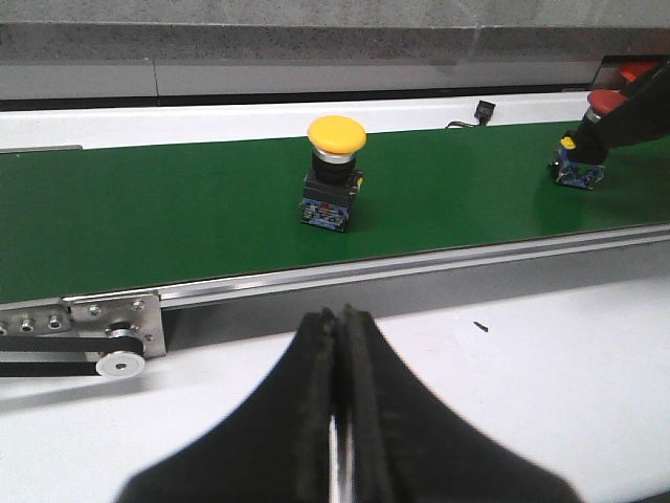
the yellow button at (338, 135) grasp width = 3.6 cm
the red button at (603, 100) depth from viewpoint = 39.4 cm
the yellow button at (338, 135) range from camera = 31.6 cm
